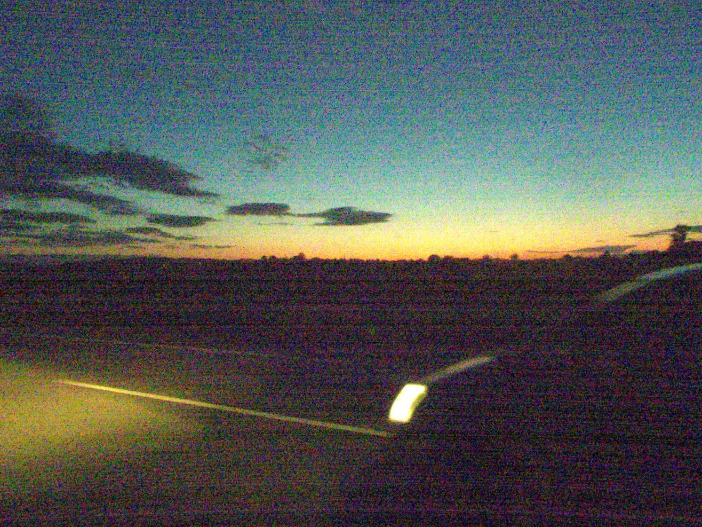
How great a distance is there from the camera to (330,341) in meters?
13.3

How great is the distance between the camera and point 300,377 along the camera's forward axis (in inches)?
331

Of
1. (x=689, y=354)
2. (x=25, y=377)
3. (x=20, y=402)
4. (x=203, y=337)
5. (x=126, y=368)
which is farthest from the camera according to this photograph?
(x=203, y=337)

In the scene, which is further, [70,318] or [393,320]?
[70,318]

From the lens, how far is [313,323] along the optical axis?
16871 mm

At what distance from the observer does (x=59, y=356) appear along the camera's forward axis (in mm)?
10941

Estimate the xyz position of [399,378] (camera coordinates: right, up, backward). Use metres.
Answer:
(0.76, -1.76, -8.25)

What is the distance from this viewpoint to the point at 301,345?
12612 mm

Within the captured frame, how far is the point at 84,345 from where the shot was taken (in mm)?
12809

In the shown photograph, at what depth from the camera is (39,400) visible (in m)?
6.80

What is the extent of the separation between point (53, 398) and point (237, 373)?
8.97 feet

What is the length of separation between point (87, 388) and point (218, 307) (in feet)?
35.2

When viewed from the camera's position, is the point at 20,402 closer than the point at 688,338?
No

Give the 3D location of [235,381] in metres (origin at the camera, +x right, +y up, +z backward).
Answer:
(-1.80, -1.76, -8.08)

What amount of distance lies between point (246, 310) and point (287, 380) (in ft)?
32.5

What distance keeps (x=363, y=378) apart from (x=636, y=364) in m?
5.73

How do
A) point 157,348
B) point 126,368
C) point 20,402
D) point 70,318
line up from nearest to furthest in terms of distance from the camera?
point 20,402 < point 126,368 < point 157,348 < point 70,318

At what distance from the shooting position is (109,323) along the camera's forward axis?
19.6m

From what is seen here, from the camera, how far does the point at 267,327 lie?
1662 cm

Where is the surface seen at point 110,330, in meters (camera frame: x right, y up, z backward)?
(-7.79, -2.09, -16.88)

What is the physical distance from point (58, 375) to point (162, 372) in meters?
1.69

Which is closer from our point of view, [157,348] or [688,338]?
[688,338]

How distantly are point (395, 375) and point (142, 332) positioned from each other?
10356 mm
